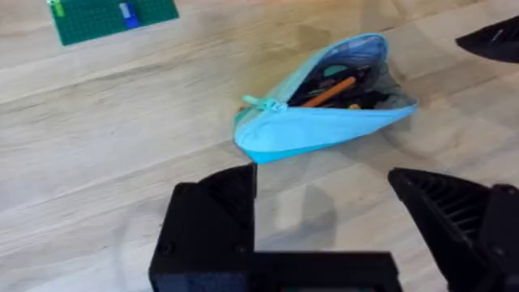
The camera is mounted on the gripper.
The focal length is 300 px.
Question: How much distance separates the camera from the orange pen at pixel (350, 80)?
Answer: 15.4 inches

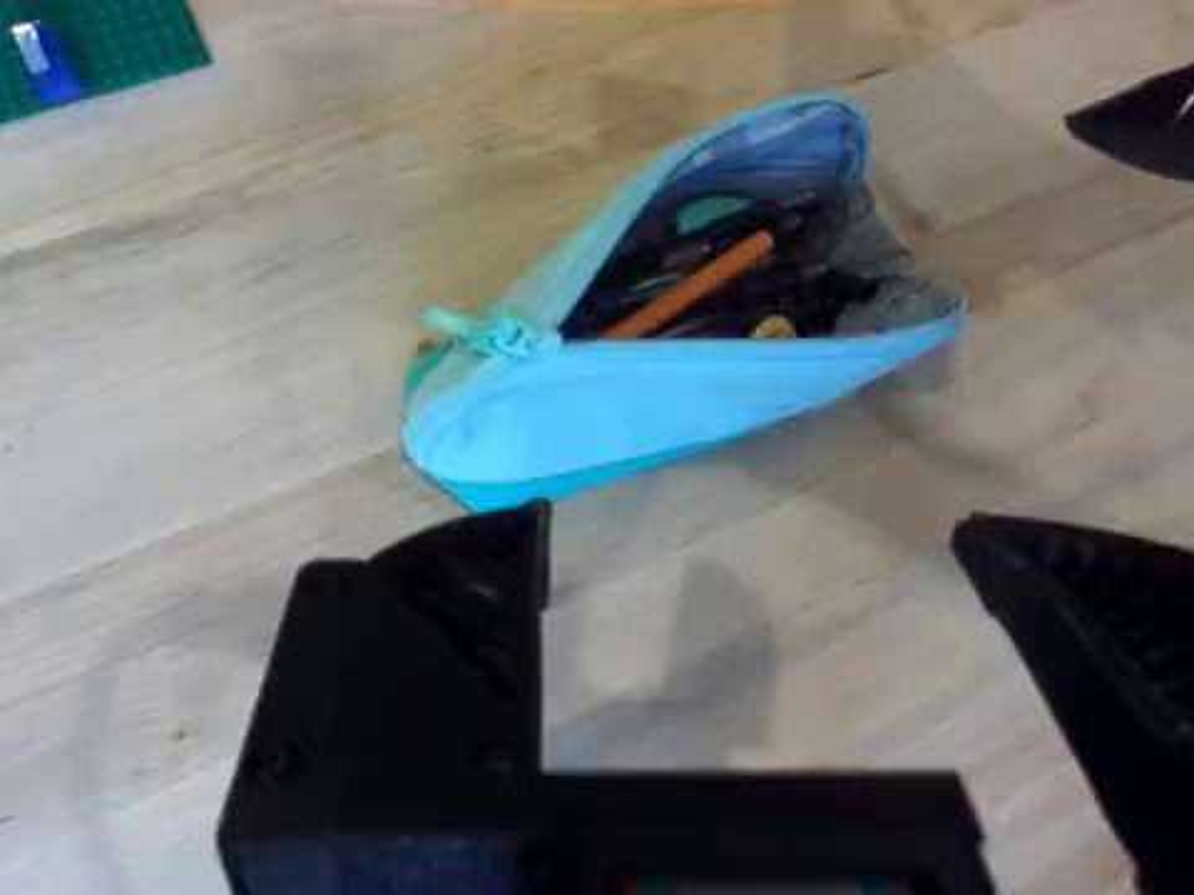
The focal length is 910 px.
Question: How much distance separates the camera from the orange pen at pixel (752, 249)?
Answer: 15.1 inches

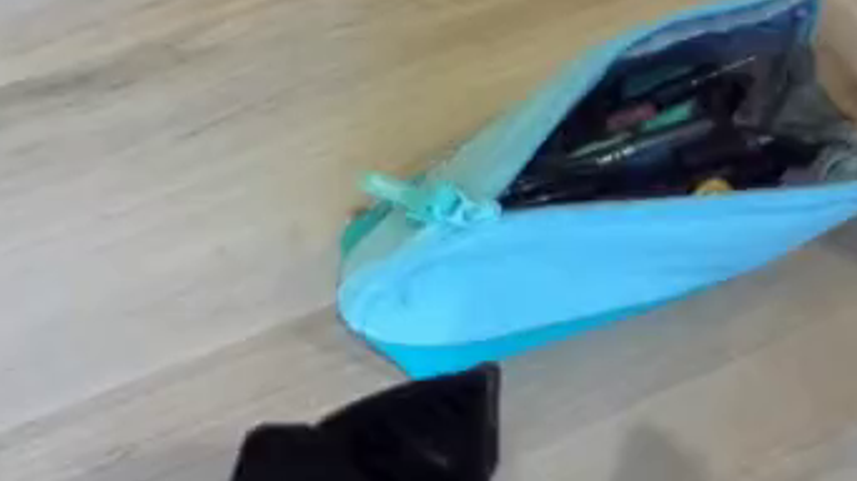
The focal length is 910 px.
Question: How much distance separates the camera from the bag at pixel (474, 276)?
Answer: 13.3 inches

